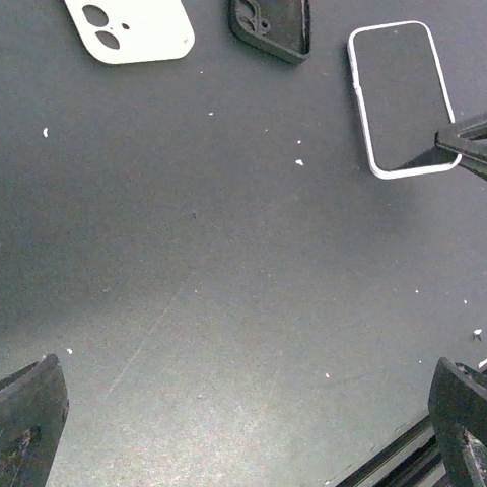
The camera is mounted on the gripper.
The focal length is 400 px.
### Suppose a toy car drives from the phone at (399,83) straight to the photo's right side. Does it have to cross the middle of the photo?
no

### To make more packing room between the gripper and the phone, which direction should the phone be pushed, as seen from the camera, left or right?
right

